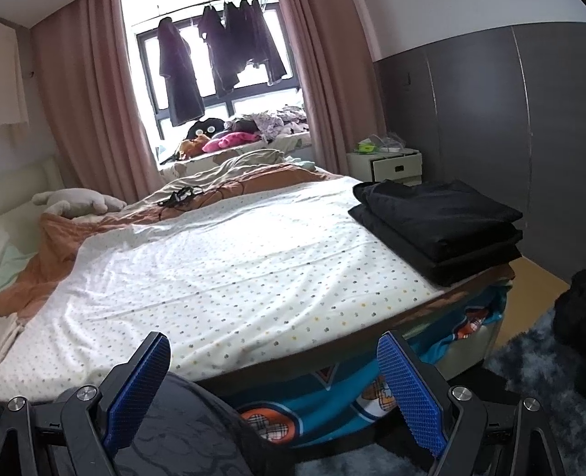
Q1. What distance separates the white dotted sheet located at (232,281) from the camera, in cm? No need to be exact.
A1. 57

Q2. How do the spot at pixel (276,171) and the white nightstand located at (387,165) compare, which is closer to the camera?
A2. spot at pixel (276,171)

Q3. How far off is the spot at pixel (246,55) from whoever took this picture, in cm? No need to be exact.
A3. 196

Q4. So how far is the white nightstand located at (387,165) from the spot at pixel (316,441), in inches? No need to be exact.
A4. 64

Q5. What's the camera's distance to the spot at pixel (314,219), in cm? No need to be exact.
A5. 82

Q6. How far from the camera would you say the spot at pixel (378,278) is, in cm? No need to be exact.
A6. 49

